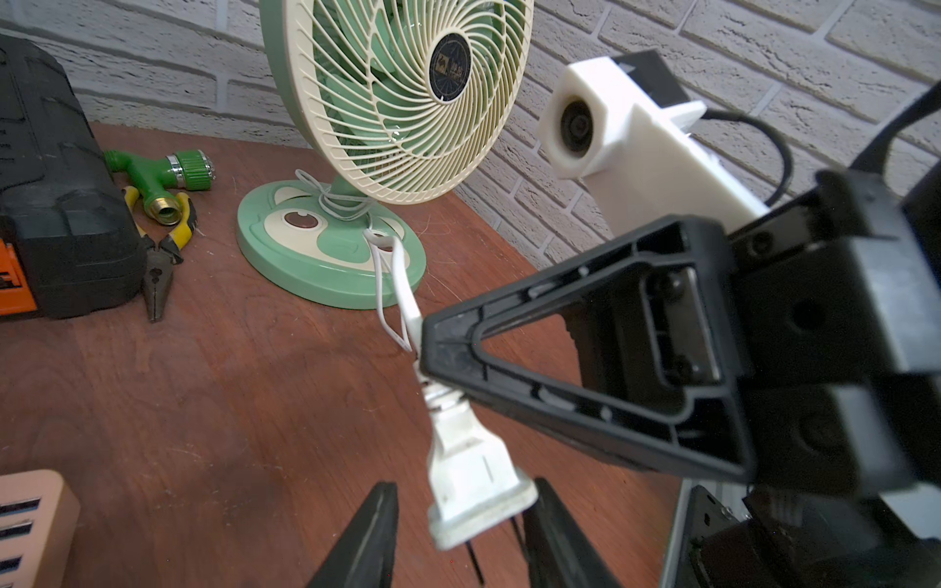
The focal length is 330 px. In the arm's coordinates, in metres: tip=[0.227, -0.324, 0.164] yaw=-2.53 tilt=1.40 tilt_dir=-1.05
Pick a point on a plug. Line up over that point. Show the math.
Plug: pixel (473, 457)
Where the gripper would land: (465, 485)
Offset right in the image ≈ -0.005 m (as if seen from straight overhead; perspective puts the point's pixel right of the landing spot)
Offset up in the image ≈ 0.000 m
Image right, in the arm's axes = (cos(yaw), sin(yaw)) = (cos(-2.53), sin(-2.53)) = (-0.819, -0.574)
Image up, in the arm's axes = (-sin(yaw), cos(yaw)) = (0.574, -0.819)
Move = offset right × image right + offset up × image up = -0.005 × (-0.819, -0.574) + 0.000 × (0.574, -0.819) = (0.004, 0.003) m
New position = tip + move = (0.227, -0.324) + (0.004, 0.003) = (0.231, -0.321) m
Distance to move = √(0.004² + 0.003²) = 0.005 m
Lined up before moving (within 0.02 m)? 0.005 < 0.02, so yes
